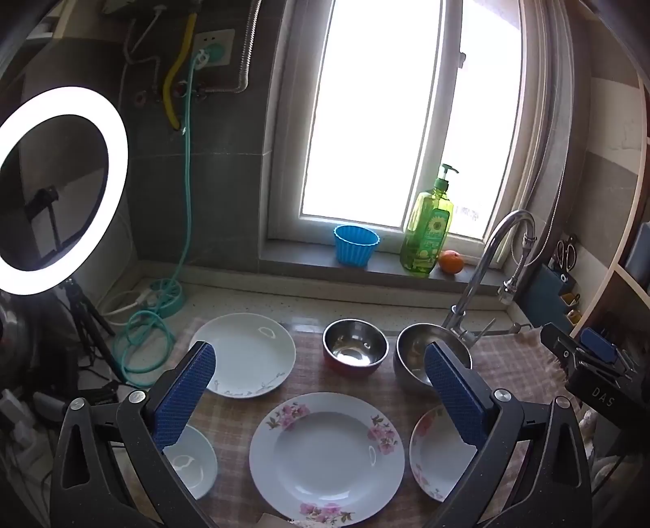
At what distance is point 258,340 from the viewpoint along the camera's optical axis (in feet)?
1.448

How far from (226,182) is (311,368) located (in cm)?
39.8

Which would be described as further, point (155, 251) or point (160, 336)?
point (155, 251)

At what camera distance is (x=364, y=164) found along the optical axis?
601 mm

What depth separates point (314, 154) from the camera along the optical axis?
0.584 metres

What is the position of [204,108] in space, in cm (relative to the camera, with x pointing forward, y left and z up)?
(37.7, 22.8, 31.8)

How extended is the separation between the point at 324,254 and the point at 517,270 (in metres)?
0.503

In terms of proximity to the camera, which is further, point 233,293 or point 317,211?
point 317,211

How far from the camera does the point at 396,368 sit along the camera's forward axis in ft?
1.208

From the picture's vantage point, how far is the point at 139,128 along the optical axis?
1.238ft

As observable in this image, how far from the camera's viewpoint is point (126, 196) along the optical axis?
462 millimetres

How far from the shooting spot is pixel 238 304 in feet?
1.829

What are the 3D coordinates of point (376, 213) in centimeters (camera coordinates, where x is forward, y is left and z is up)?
(67.7, -15.6, 16.0)

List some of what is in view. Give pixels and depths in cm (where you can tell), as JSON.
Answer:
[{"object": "small red-sided steel bowl", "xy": [355, 345], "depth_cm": 43.7}, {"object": "pink-flowered plate", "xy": [327, 457], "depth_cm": 27.1}, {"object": "larger steel bowl", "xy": [414, 358], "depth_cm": 39.8}, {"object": "ring light", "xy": [53, 190]}, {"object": "checked cloth", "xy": [308, 377], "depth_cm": 38.7}, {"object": "plain white plate", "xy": [243, 353], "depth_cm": 40.7}]

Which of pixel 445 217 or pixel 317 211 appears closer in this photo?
pixel 445 217

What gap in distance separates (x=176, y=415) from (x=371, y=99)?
0.668 m

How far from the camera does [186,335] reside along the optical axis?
40.5 centimetres

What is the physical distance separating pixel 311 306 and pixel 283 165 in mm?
349
